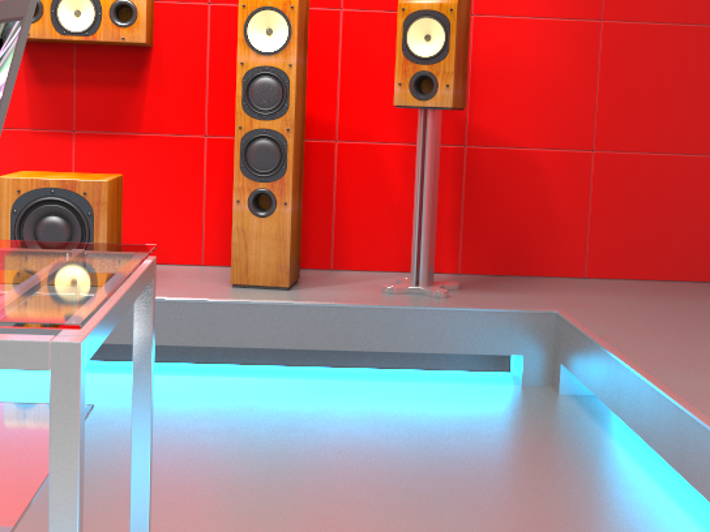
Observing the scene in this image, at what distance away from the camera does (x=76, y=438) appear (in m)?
0.96

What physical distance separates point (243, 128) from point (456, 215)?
101 centimetres

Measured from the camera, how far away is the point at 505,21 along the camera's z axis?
4408mm

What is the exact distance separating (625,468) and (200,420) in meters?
1.15

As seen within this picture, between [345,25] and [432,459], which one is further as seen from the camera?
[345,25]

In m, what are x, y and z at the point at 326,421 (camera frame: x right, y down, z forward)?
(-0.08, 0.44, 3.26)

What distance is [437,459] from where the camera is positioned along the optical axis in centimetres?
295

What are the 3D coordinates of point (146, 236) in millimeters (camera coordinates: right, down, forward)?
(-801, -113, 4443)

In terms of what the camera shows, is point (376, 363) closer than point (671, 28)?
Yes

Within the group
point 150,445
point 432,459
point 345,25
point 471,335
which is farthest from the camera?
point 345,25

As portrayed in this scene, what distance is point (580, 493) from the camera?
8.96ft

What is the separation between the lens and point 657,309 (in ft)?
12.7

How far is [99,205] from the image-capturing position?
12.5ft

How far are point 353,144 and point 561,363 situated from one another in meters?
1.28

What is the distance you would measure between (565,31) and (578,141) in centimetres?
42

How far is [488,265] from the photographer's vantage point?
453 cm

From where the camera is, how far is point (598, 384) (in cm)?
325

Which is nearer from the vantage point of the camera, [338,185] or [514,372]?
[514,372]

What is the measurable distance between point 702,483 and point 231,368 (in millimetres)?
1829

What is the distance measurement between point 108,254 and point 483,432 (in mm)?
2015

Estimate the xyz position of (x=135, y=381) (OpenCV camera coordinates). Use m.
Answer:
(-0.28, 0.15, 1.48)

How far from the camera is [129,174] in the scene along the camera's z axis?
4.40m

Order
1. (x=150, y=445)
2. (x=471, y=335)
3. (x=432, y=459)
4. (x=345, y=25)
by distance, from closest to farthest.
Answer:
1. (x=150, y=445)
2. (x=432, y=459)
3. (x=471, y=335)
4. (x=345, y=25)
